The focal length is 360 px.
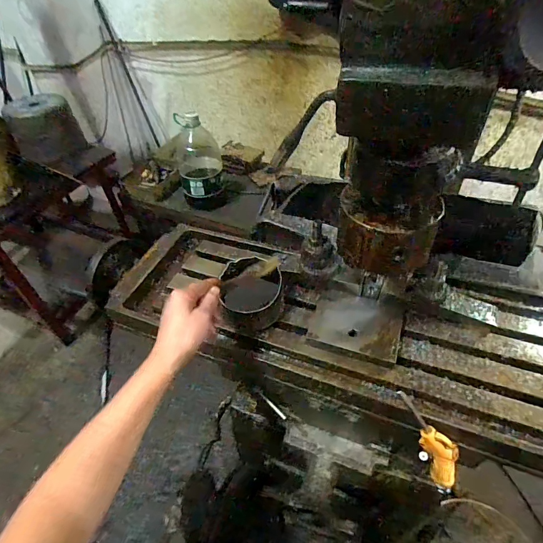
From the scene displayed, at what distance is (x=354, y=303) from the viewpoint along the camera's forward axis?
0.548 metres

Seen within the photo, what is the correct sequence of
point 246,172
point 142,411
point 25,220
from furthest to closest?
point 246,172, point 25,220, point 142,411

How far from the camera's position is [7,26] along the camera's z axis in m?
1.941

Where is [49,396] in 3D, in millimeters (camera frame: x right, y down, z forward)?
(-971, 548, 1558)

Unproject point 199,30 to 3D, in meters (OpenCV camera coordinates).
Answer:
(-0.375, -1.247, 1.850)

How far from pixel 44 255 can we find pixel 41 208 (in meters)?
0.221

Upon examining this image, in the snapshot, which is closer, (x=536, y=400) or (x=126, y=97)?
(x=536, y=400)

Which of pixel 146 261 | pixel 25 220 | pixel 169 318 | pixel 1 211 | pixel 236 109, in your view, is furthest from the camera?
pixel 236 109

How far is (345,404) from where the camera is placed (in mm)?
516

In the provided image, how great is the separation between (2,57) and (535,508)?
10.224 feet

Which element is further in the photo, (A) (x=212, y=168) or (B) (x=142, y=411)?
(A) (x=212, y=168)

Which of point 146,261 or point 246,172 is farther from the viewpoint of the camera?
point 246,172

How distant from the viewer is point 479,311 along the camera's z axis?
514 mm

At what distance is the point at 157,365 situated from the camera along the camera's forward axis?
391 mm

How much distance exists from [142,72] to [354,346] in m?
2.069

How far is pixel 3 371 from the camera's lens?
144.0cm

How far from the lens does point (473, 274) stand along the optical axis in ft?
1.955

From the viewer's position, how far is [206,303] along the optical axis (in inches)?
17.71

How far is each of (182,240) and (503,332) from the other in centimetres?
58.9

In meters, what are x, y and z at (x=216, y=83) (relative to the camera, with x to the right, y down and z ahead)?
(-0.290, -0.984, 1.868)

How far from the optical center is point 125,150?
6.817ft

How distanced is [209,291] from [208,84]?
1.788 meters

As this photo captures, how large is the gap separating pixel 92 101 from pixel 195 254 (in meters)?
1.773
